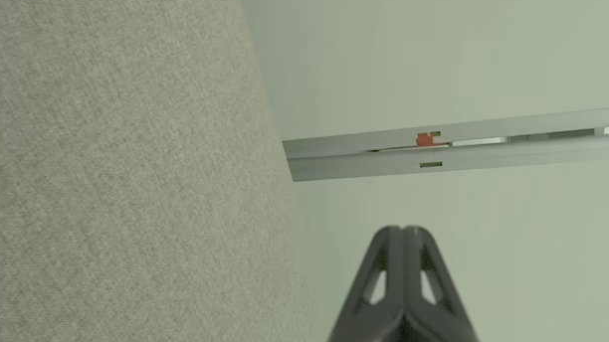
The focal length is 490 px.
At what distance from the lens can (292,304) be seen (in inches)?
15.92

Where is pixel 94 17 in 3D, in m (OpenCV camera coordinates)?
(-0.087, -0.065, 0.229)

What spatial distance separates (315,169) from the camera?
806 millimetres

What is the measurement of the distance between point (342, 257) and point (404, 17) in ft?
1.395

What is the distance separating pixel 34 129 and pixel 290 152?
61.5 cm

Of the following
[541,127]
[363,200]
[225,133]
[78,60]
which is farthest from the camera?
[363,200]

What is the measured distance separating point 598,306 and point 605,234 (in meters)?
0.162

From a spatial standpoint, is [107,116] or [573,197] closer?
[107,116]

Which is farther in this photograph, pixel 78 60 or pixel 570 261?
pixel 570 261

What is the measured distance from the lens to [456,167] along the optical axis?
0.746m

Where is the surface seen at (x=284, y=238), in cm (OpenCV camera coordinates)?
(-1.4, 5.5, 40.8)

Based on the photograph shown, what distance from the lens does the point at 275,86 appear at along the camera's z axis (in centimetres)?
75.7

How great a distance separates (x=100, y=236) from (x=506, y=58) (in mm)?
602

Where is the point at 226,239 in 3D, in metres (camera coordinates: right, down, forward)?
(-0.046, 0.042, 0.310)

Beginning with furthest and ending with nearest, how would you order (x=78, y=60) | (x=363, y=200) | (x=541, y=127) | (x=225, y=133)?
1. (x=363, y=200)
2. (x=541, y=127)
3. (x=225, y=133)
4. (x=78, y=60)

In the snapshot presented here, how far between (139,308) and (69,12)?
0.418 feet

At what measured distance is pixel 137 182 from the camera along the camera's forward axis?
0.240 meters

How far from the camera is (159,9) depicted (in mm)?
276

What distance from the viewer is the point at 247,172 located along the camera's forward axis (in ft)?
1.155

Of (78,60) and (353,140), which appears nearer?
(78,60)

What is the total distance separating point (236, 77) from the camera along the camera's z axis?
362 mm

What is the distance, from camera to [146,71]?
0.258 m

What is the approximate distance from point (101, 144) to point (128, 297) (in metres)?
0.067
